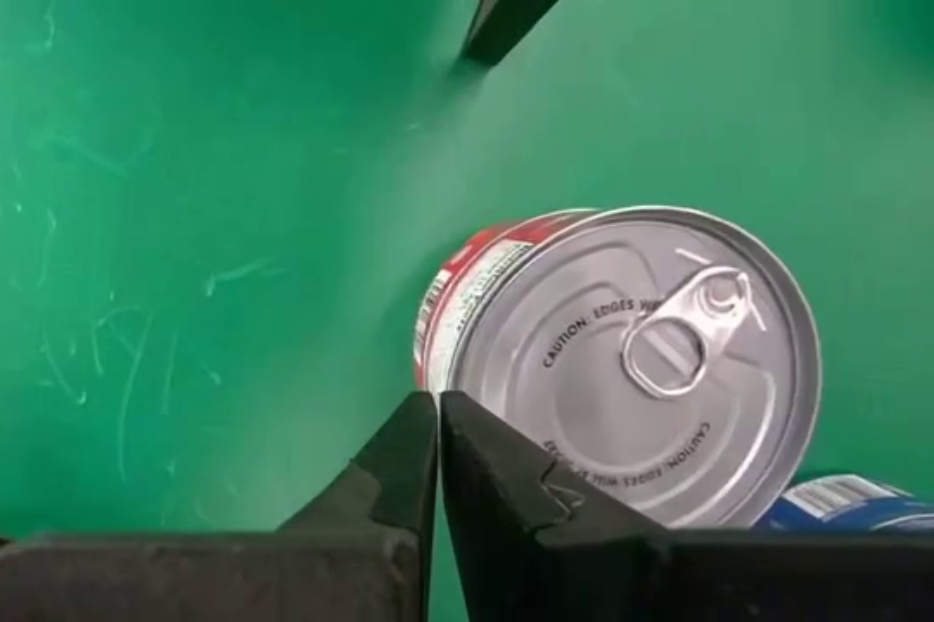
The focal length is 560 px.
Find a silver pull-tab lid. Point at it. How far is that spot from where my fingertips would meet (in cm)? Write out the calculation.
Where the fingertips would meet: pixel (439, 414), depth ~ 11.0 cm
Silver pull-tab lid: pixel (706, 310), depth ~ 11.2 cm
Forward = object depth - fingertip depth = 11.2 - 11.0 = 0.2 cm
Right of the fingertips ~ 5.4 cm
Down from the fingertips ~ -2.0 cm
Total distance = sqrt(forward**2 + right**2 + down**2) = sqrt(0.2**2 + 5.4**2 + (-2.0)**2) = 5.8 cm
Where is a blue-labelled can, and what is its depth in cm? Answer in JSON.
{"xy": [838, 501], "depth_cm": 18.0}
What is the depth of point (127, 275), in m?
0.168
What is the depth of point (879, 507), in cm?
17.3
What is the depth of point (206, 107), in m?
0.161
